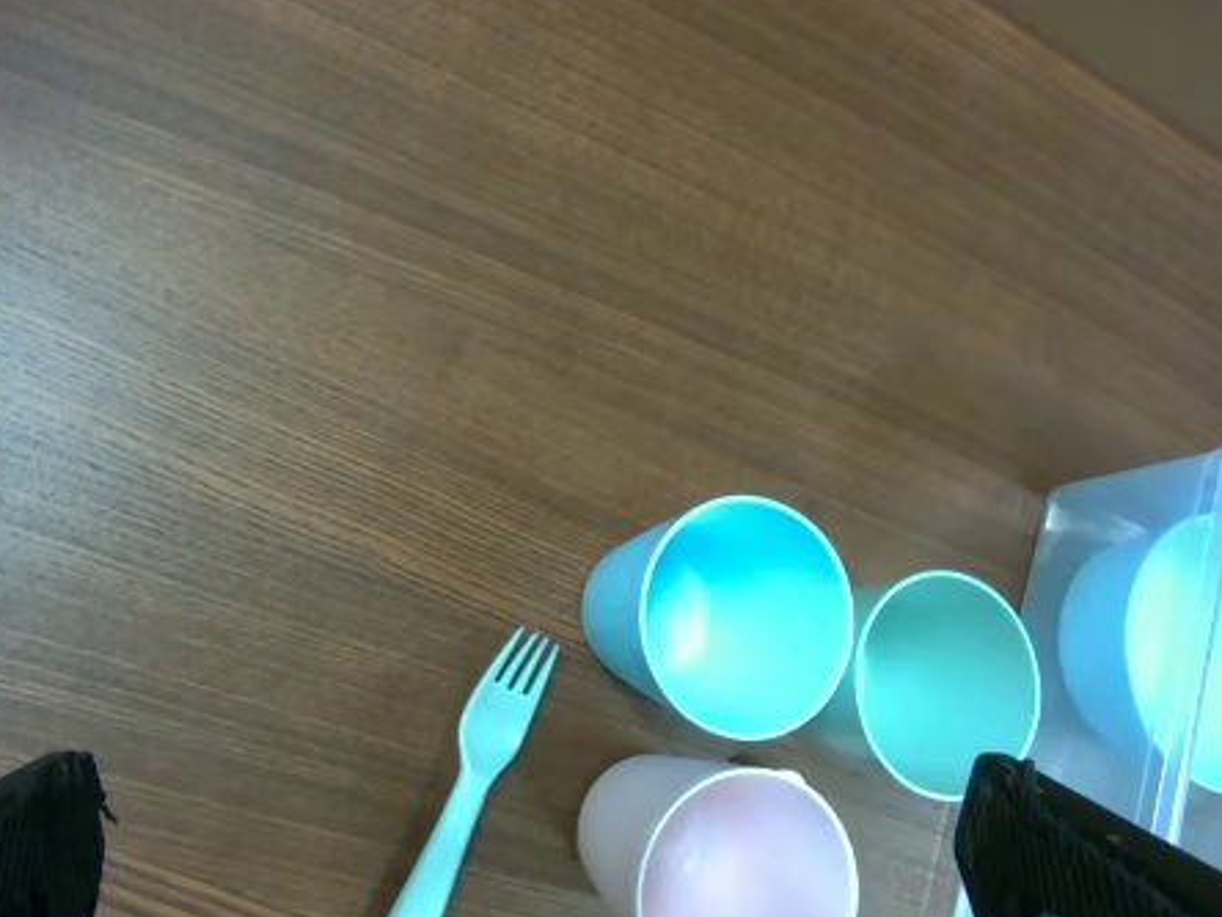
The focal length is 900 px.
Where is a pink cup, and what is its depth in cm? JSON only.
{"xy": [714, 846], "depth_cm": 29.2}
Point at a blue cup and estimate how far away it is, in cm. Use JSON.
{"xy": [719, 593], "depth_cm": 35.2}
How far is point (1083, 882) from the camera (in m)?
0.074
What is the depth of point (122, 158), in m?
0.324
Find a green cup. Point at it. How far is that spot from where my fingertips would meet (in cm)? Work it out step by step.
Where the fingertips would meet: pixel (527, 797), depth ≈ 9.5 cm
Green cup: pixel (939, 703), depth ≈ 33.3 cm
Forward = object depth - fingertip depth = 33.3 - 9.5 = 23.8 cm
Right of the fingertips ≈ 15.2 cm
Down from the fingertips ≈ 4.9 cm
Distance = √(forward² + right² + down²) = √(23.8² + 15.2² + 4.9²) = 28.7 cm
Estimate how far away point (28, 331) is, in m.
0.308
